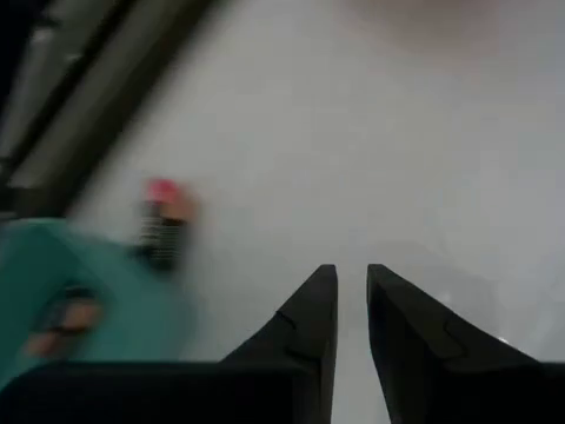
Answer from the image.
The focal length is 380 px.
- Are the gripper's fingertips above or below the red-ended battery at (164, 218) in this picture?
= below
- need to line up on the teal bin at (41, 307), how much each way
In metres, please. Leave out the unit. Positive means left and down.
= +0.183, +0.082
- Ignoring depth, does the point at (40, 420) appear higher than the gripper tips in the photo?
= no
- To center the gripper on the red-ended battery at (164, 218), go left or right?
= left
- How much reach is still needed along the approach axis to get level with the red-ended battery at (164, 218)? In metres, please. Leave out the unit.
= 0.119
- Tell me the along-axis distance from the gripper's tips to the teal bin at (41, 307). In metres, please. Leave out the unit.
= 0.108
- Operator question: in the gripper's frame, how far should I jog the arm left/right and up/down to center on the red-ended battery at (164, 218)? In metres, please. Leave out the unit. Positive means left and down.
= +0.101, +0.025
